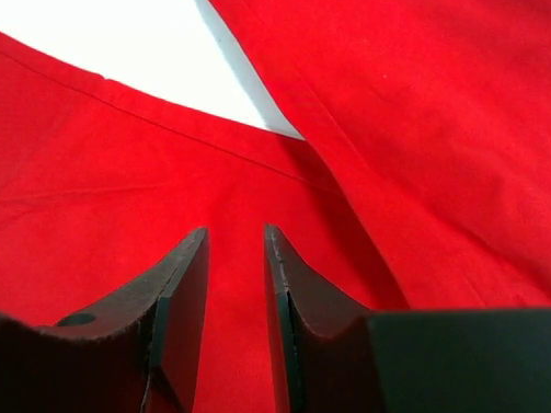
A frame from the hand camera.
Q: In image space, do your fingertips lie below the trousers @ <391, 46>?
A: yes
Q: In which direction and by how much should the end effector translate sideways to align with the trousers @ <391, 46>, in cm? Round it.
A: right 10
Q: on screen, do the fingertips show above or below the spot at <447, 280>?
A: above
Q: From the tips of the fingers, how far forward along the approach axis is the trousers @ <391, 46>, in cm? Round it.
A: 16
